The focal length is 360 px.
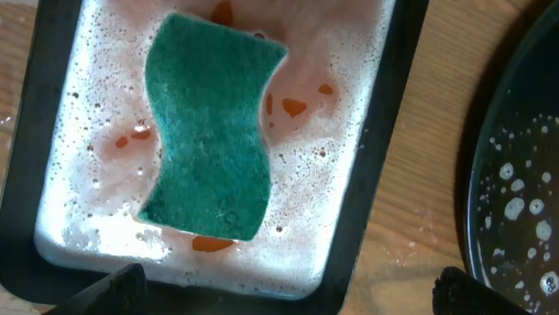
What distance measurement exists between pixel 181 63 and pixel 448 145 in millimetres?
194

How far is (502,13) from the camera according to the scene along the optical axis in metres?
0.251

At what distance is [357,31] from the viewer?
8.93 inches

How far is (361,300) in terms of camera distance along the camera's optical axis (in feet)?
0.867

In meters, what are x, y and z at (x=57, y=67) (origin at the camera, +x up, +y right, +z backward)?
(0.047, -0.115, -0.189)

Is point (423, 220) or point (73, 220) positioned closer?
point (73, 220)

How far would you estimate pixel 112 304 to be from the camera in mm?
79

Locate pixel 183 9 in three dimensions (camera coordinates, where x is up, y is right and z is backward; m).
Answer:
(0.084, -0.055, -0.205)

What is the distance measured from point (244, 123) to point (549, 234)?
0.862 feet

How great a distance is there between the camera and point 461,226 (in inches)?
10.71

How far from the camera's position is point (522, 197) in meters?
0.268

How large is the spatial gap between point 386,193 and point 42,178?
21.5cm

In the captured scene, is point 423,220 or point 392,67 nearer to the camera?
point 392,67

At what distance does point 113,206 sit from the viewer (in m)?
0.213

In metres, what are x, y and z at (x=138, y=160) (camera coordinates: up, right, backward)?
(-0.002, -0.082, -0.212)

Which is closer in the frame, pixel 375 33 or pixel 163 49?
pixel 163 49

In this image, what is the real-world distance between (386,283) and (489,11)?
212 millimetres

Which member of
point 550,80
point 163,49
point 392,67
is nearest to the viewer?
point 163,49

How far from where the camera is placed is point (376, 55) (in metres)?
0.232

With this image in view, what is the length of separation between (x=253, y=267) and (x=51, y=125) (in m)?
0.145

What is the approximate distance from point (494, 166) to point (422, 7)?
0.129 meters

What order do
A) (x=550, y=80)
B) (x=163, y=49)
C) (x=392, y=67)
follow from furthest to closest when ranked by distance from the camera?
(x=550, y=80), (x=392, y=67), (x=163, y=49)

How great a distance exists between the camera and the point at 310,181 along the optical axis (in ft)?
0.771
